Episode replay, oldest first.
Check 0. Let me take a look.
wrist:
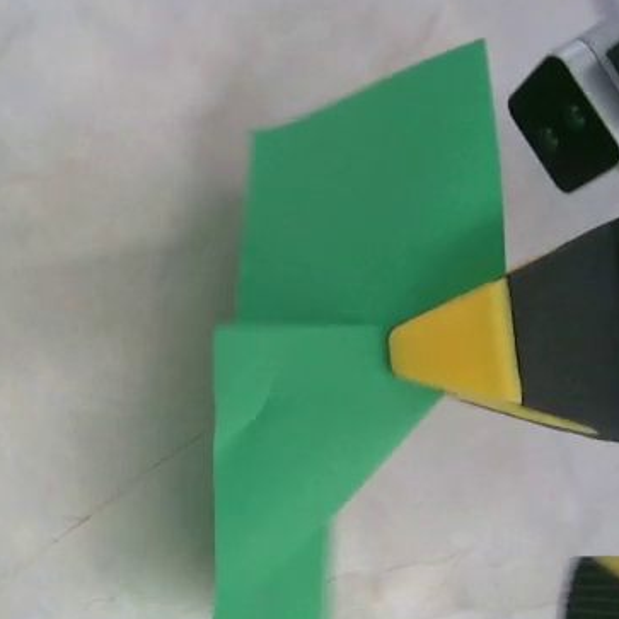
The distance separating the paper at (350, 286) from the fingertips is 140 mm.
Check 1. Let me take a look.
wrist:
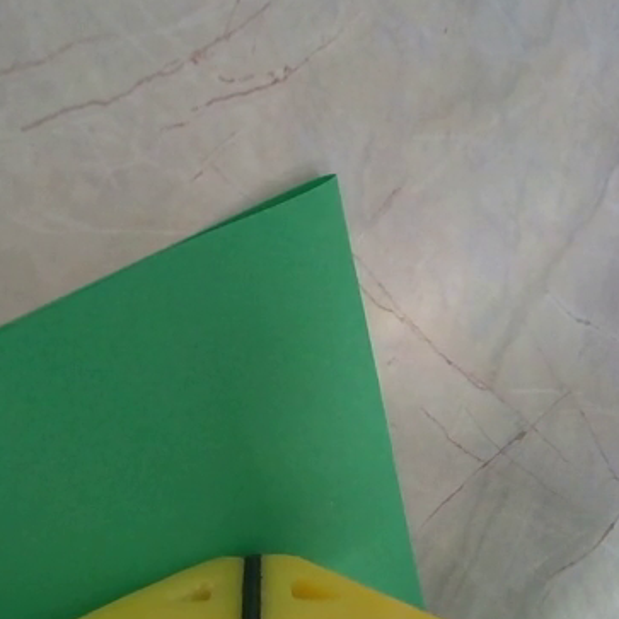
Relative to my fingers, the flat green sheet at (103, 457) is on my left.
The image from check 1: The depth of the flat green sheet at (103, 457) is 73 mm.
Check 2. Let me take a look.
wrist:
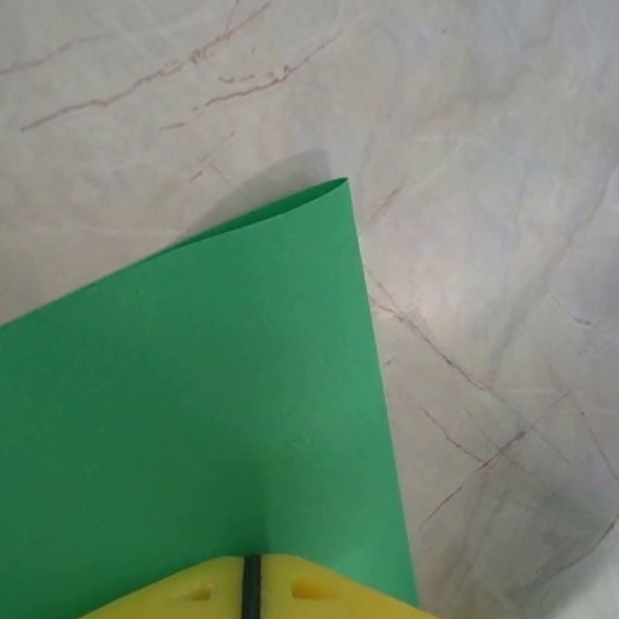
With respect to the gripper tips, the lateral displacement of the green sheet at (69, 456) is 20 mm to the left.
